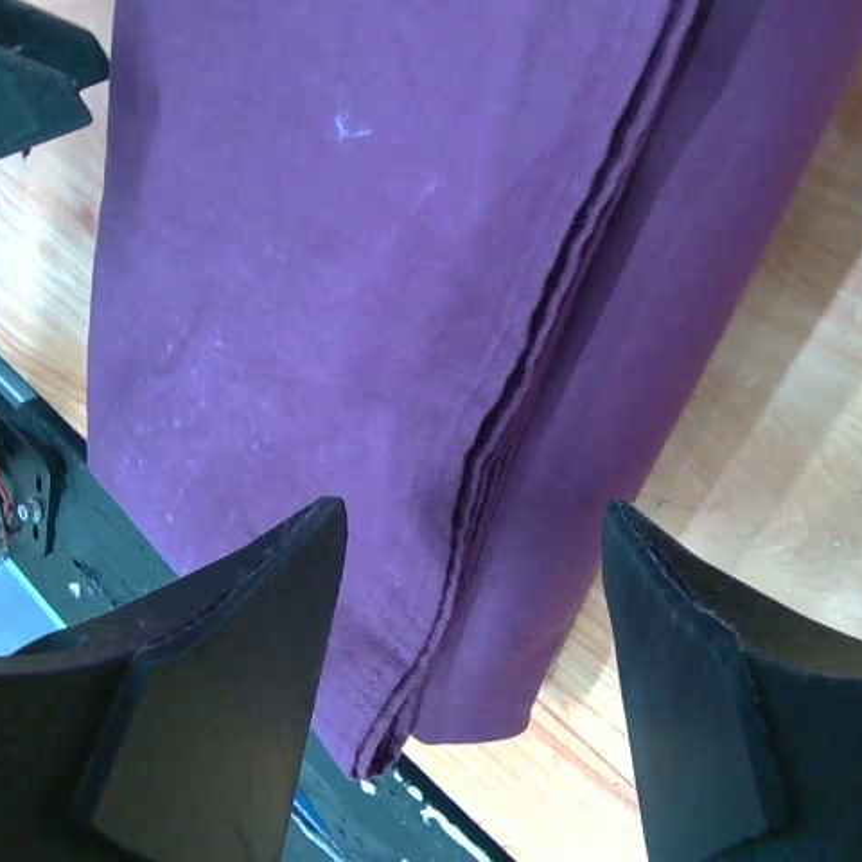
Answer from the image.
| distance from fingertips to the purple cloth near (360, 196) | 78 mm |
